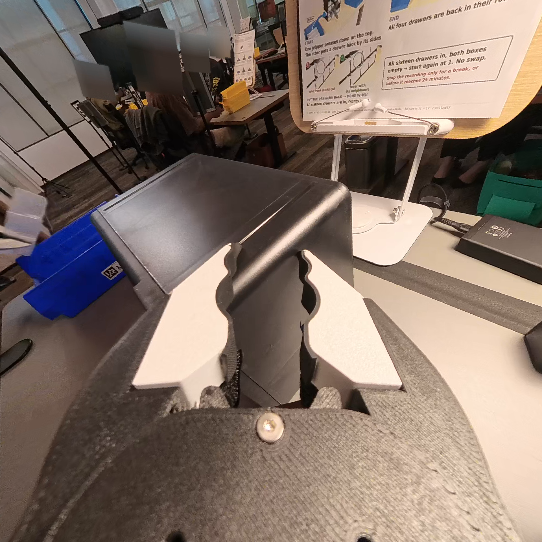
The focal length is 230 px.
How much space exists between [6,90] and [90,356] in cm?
750.5

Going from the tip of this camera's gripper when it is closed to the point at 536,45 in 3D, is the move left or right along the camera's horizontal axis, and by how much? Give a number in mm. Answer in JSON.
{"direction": "right", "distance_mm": 249}

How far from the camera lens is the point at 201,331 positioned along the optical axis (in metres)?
0.08

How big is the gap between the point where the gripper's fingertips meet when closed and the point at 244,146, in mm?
3331

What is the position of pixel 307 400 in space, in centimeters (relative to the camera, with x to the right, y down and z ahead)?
(4.3, 15.0, 26.3)

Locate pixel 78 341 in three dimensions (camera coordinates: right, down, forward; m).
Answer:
(-0.381, 0.141, 0.451)

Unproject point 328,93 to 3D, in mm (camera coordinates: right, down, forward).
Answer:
(94, -289, 370)

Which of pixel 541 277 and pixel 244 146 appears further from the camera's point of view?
pixel 244 146

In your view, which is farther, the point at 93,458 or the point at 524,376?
the point at 524,376

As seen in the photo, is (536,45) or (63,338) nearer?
(536,45)

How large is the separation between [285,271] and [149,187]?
22.5 cm

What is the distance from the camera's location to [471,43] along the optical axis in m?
0.24

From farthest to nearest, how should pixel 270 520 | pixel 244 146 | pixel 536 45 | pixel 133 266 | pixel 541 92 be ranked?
1. pixel 244 146
2. pixel 541 92
3. pixel 536 45
4. pixel 133 266
5. pixel 270 520

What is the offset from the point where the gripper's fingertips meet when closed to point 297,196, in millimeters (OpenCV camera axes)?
(22, -43, 23)

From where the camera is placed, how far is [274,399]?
0.23 meters

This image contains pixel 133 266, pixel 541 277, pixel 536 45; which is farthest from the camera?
pixel 541 277

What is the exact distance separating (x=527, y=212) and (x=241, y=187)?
5.779ft

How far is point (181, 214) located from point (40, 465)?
0.41 m

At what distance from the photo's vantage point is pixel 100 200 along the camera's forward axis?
377.3cm

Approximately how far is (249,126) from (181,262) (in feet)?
16.91

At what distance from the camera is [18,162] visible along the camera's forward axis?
16.083 feet

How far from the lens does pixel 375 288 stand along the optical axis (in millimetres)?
347

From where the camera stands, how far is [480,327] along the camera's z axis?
27.4 centimetres

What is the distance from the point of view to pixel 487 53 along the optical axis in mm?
234

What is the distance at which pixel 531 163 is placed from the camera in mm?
1298

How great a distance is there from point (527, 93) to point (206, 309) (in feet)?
1.24

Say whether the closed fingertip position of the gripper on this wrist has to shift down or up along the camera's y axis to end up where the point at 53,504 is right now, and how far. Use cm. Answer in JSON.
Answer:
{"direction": "down", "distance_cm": 5.8}
